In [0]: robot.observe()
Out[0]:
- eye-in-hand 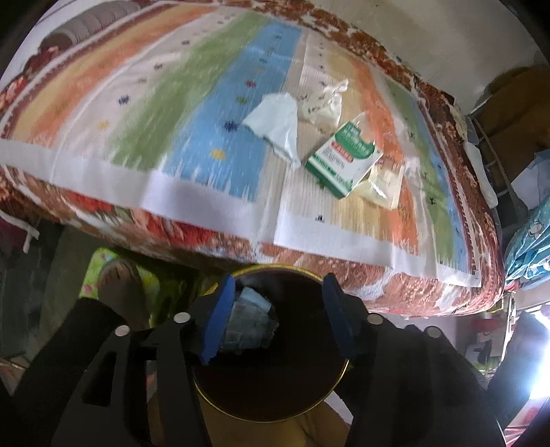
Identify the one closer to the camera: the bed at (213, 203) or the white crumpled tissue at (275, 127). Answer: bed
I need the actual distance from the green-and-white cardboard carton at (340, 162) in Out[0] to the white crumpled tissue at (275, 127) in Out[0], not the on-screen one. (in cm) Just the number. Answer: 10
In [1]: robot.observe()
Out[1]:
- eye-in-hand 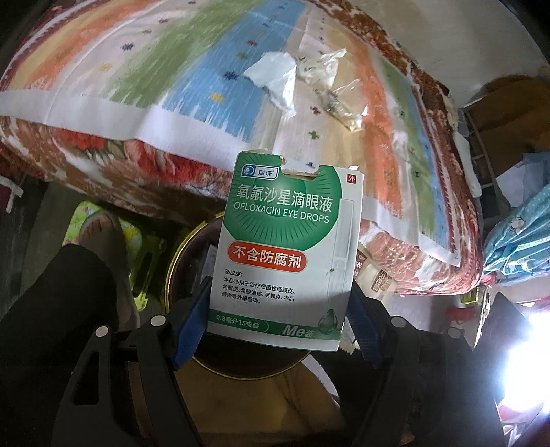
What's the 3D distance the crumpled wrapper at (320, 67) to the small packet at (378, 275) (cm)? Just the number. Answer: 32
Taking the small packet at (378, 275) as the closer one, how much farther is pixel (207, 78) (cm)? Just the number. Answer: 5
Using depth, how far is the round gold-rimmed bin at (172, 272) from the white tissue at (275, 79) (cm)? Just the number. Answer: 29
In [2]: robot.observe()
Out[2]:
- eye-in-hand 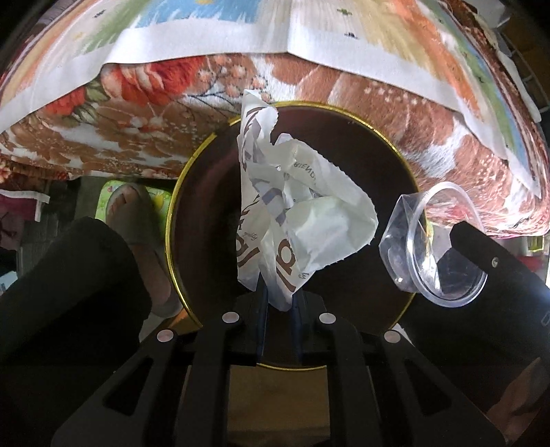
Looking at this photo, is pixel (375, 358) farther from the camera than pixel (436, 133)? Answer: no
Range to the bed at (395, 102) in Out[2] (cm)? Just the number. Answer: 14
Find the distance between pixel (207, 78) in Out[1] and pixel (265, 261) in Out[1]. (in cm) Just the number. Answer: 27
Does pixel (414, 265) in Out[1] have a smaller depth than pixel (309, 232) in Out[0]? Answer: no
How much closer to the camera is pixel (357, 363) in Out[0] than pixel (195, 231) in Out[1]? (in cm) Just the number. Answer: 17
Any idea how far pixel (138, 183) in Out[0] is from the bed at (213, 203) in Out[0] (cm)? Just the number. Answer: 10
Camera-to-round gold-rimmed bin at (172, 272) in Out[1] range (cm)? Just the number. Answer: 22
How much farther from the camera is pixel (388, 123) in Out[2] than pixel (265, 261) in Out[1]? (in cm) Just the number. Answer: 7
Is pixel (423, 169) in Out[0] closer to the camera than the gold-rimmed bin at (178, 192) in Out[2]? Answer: no
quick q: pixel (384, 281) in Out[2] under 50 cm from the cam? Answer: yes
